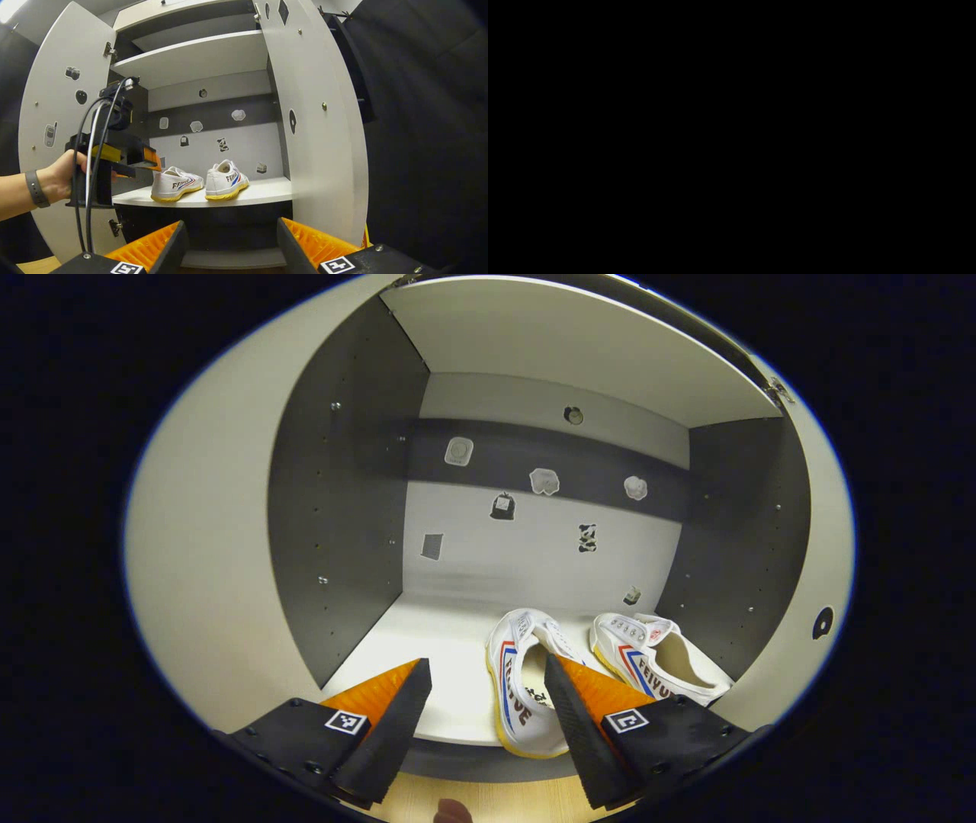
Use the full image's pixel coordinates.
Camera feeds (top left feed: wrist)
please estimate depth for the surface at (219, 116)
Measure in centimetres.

71.6 cm

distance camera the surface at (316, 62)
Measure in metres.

0.158 m

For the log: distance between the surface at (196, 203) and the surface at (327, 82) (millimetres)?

387 mm

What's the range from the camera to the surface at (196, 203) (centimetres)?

40.2 cm

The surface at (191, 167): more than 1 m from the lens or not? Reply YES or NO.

NO

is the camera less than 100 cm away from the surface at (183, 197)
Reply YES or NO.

YES

